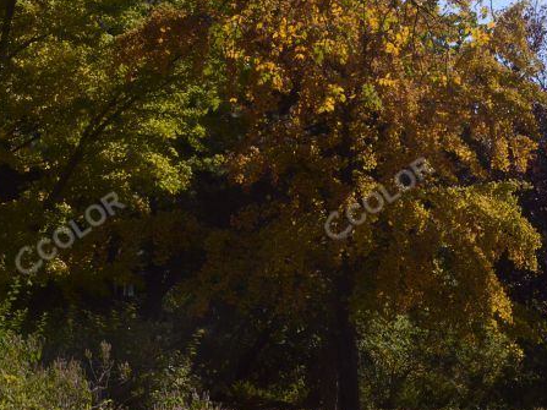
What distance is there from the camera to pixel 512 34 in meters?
18.1

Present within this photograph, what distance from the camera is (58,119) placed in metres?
18.1

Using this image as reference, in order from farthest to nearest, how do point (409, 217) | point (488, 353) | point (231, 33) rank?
point (488, 353)
point (409, 217)
point (231, 33)

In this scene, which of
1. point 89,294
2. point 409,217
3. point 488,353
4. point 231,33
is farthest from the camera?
point 488,353

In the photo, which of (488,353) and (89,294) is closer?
(89,294)

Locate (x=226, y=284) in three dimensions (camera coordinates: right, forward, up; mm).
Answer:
(-873, 18824, -1492)

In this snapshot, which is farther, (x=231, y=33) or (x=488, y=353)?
(x=488, y=353)

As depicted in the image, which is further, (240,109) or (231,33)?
(240,109)

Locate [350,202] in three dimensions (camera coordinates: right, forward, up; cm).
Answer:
(137, 1793, 4)

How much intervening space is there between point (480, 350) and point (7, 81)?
562 inches

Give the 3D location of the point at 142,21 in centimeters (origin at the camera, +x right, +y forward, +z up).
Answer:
(-234, 1794, 328)

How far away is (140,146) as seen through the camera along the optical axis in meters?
19.0

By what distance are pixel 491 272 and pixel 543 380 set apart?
213 inches

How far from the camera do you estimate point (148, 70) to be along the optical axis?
18284 millimetres

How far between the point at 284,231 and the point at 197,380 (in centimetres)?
313

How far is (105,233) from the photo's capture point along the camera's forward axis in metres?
20.1

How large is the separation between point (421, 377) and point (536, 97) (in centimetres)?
1200

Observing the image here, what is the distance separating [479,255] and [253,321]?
20.7 feet

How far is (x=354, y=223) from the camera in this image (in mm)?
17786

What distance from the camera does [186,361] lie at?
15.7 m

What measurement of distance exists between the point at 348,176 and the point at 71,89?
537 centimetres

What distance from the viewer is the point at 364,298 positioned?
736 inches

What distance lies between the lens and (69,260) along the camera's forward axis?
64.2ft
